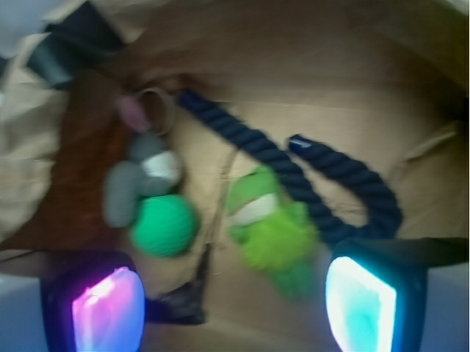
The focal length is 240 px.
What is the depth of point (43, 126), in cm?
10.1
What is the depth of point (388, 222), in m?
0.133
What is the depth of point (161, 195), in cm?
15.3
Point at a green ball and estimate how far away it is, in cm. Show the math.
Location: (164, 231)
Opposite edges: (155, 255), (175, 195)
Size in pixels = sqrt((175 - 155)**2 + (255 - 195)**2) = 63 px
Real size ~ 3.9 cm
Distance = focal length * real size / size in pixels = 240 * 3.9 / 63 = 14.9 cm
